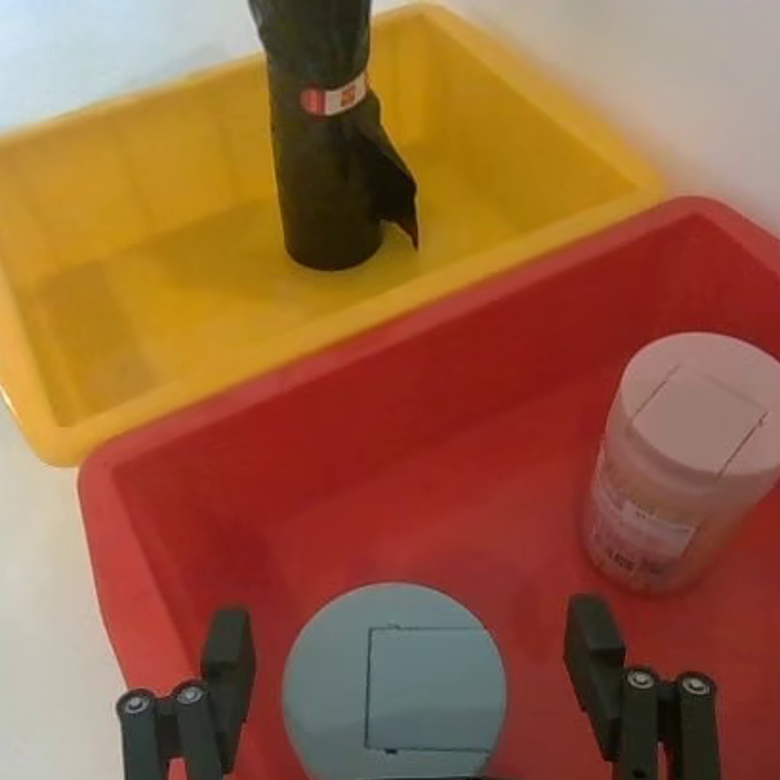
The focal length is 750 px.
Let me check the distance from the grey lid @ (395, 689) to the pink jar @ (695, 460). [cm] Close to 9.6 centimeters.
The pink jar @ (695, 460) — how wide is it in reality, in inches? 1.8 inches
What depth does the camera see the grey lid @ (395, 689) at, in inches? 6.3 inches from the camera.
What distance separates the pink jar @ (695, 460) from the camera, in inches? Its depth is about 7.5 inches.
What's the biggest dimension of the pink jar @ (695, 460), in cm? It's 8.4 centimeters long.
